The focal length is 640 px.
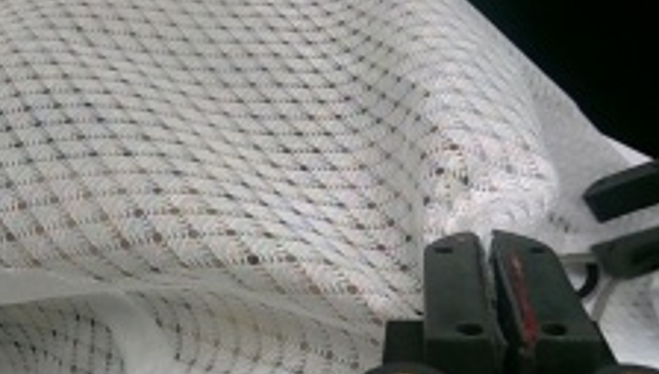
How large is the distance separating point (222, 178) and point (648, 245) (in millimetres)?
201

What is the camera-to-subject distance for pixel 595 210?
296 mm

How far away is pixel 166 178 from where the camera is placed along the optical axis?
14.2cm

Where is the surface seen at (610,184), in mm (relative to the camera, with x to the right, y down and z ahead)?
(133, -2, 288)

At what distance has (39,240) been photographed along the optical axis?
0.460 ft

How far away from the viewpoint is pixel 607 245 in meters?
0.273

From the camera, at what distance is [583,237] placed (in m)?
0.300

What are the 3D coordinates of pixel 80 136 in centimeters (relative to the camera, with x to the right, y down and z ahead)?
(-5.3, -1.0, 14.8)

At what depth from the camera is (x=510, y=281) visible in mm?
91

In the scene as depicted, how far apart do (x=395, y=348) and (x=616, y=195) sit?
0.240 m

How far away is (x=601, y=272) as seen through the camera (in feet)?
0.934

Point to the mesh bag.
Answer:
(180,148)

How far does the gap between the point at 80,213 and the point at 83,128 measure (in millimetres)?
23

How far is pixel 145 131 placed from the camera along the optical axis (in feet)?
0.501
